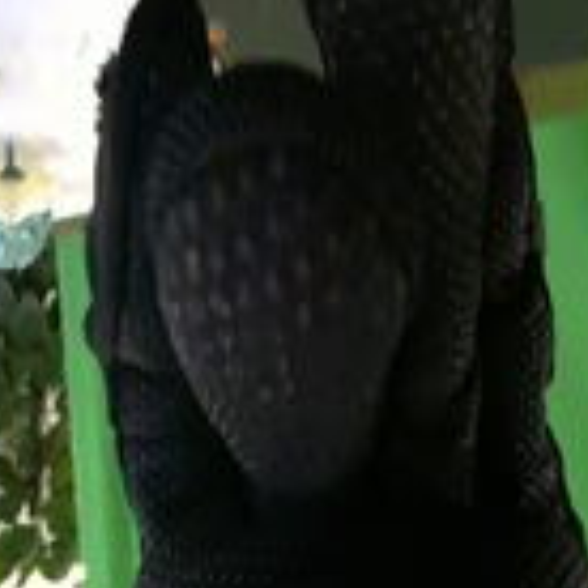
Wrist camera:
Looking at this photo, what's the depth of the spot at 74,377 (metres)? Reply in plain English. From the lens, the spot at 74,377 is about 1.47 meters away.
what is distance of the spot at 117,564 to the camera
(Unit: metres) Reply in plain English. From the viewpoint of this photo, the spot at 117,564 is 1.46 meters away.
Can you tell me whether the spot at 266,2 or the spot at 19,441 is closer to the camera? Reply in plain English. The nearer to the camera, of the spot at 266,2 and the spot at 19,441, is the spot at 266,2.
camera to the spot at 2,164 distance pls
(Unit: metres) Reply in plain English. From the lens, the spot at 2,164 is about 0.28 meters away.
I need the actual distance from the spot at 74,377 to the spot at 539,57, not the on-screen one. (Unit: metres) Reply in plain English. Straight-line distance, the spot at 74,377 to the spot at 539,57: 1.43 meters.
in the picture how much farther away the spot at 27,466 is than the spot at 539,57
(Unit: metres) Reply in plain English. Seen from the camera, the spot at 27,466 lies further off than the spot at 539,57 by about 2.67 meters.
